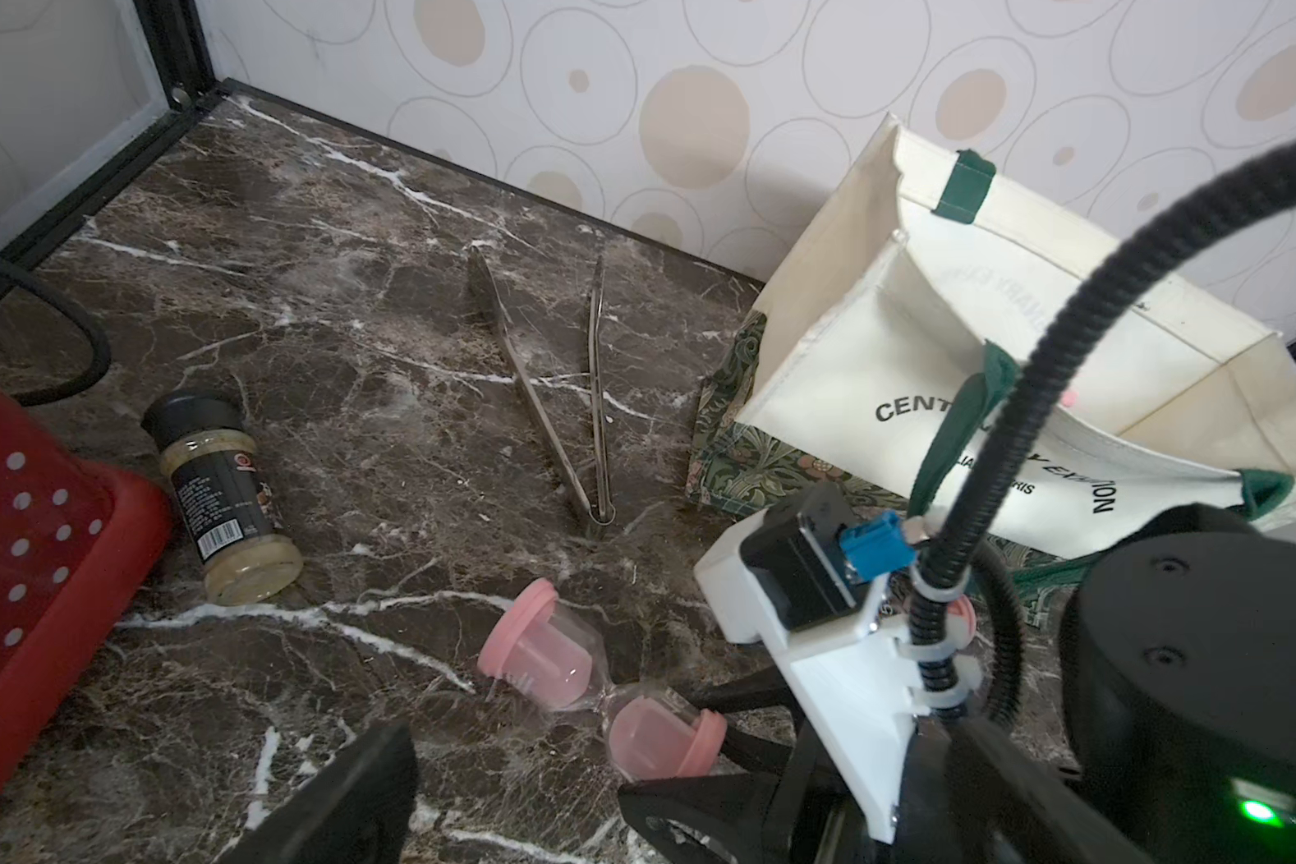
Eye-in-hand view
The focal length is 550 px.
(1) Tell me the actual length of the spice jar. Use m. Round it.
Solution: Roughly 0.11 m.
